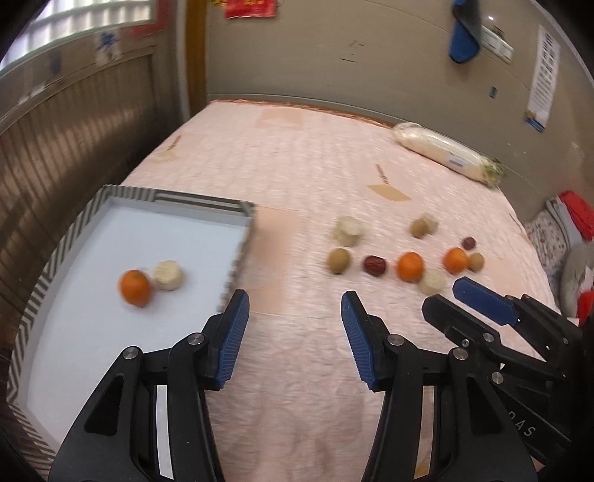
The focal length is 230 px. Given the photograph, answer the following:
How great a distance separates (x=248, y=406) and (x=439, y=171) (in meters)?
0.535

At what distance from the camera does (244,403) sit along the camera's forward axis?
14.1 cm

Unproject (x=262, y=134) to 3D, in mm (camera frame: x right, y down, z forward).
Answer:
(-61, -211, 407)

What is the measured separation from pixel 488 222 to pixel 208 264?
48.5cm

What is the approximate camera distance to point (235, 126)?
16.72 inches

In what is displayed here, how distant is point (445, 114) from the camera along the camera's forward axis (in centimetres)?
58.9

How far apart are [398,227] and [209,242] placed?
0.773ft

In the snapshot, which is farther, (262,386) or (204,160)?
(204,160)

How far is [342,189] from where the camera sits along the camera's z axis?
31.8 centimetres

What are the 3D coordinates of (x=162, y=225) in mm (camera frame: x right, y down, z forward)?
(-155, -19, 237)

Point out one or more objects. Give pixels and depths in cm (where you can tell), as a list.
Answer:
- striped tray (56, 256)
- pink quilted bed cover (297, 167): 34.0 cm
- pale cut chunk (169, 275): 18.3 cm

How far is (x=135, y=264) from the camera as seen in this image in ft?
0.657

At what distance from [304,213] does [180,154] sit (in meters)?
0.253

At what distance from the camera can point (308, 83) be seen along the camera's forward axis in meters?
0.610

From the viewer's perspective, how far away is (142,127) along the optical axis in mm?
445

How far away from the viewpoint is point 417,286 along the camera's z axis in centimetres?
22.6

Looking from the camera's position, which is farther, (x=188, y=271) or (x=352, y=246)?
(x=352, y=246)

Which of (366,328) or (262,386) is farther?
(262,386)
